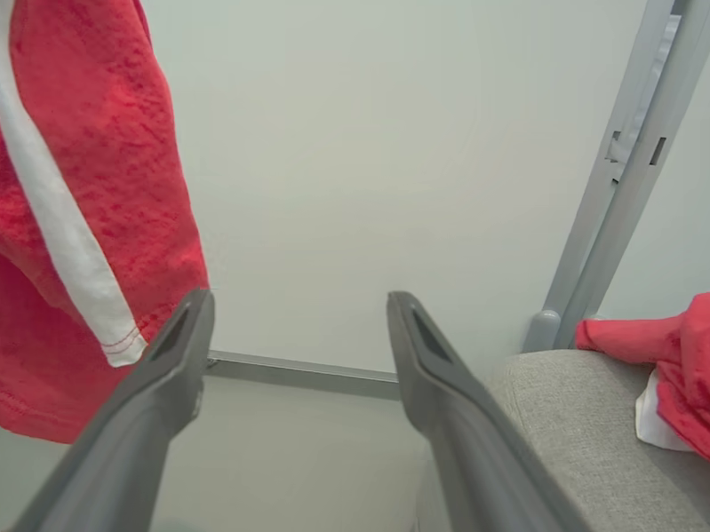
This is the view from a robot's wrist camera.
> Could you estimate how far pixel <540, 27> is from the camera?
From the viewpoint of this photo, pixel <540, 27> is 0.541m away.
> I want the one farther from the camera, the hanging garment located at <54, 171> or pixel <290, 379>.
Of the pair the hanging garment located at <54, 171> and pixel <290, 379>, the one farther out is pixel <290, 379>.
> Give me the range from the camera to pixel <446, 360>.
Judging by eye, pixel <446, 360> is 0.090m from the camera.
